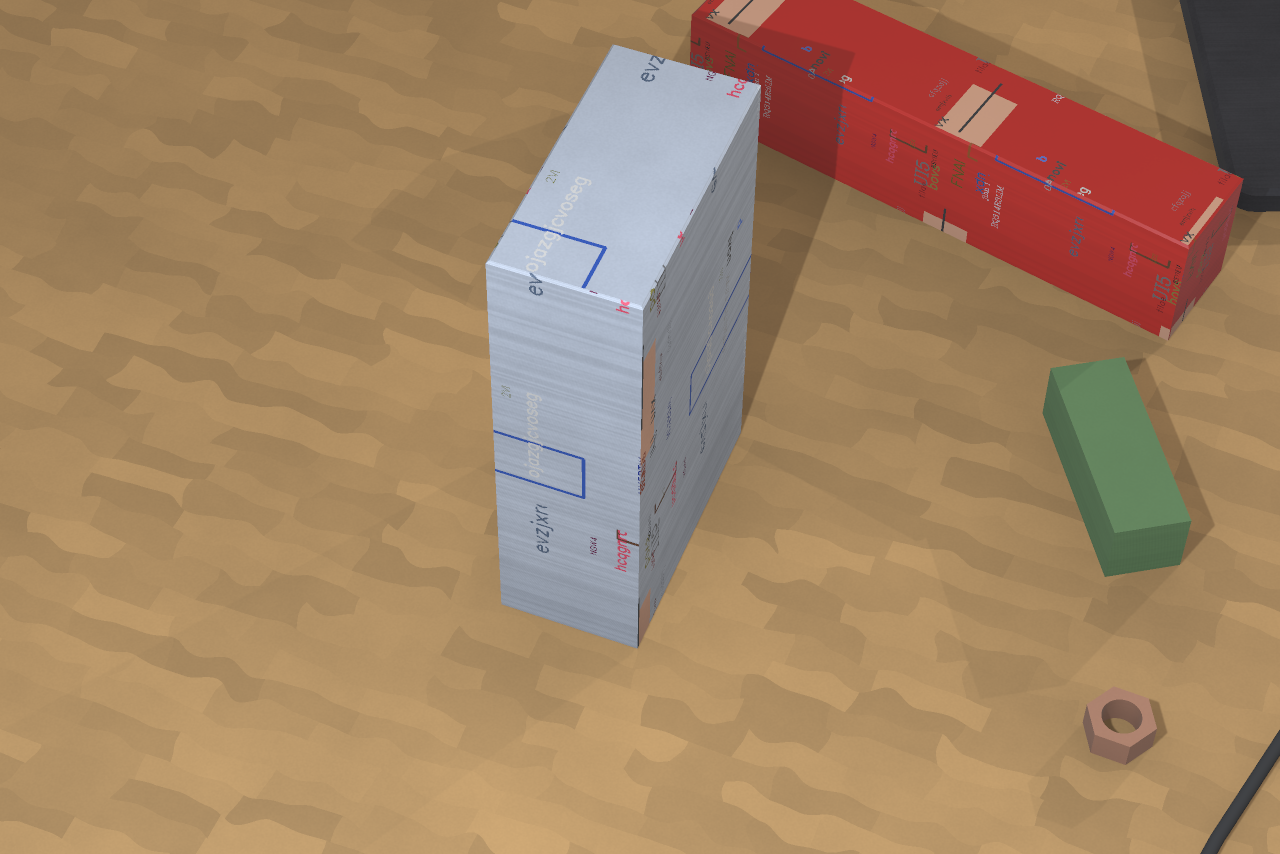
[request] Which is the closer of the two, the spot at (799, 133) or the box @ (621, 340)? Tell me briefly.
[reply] It looks like the box @ (621, 340) is nearer.
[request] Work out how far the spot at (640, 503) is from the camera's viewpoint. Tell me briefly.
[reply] About 837 millimetres from the camera.
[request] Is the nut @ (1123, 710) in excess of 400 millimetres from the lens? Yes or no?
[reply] Yes.
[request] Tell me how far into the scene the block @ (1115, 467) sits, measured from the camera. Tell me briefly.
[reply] 913 millimetres.
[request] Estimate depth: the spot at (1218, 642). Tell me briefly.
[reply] Approximately 898 millimetres.
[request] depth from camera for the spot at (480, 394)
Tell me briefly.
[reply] About 960 millimetres.
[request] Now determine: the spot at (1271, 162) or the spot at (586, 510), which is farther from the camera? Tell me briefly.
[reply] The spot at (1271, 162) is further away.
